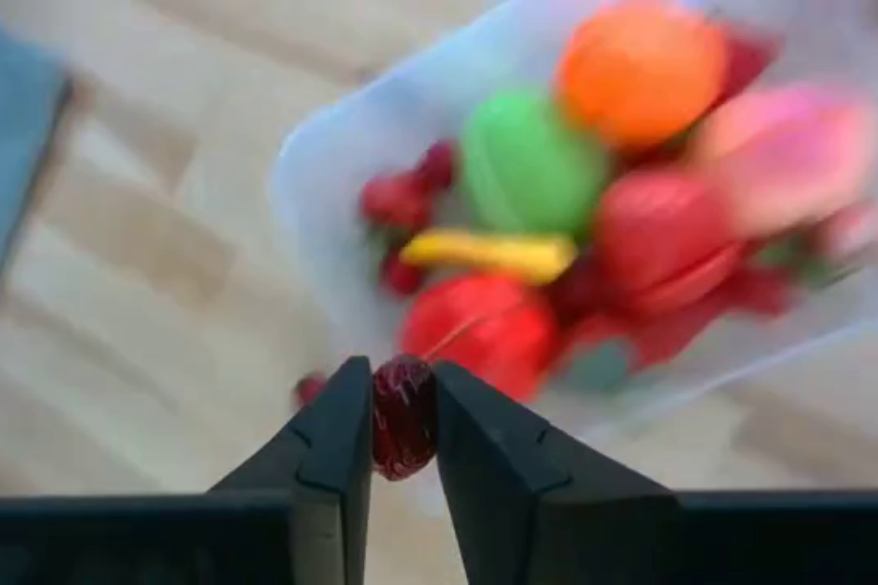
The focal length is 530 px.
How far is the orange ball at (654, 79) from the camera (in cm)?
17.9
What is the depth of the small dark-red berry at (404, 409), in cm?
10.2
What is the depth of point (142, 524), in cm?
3.4
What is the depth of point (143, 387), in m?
0.286
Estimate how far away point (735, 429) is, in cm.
21.4
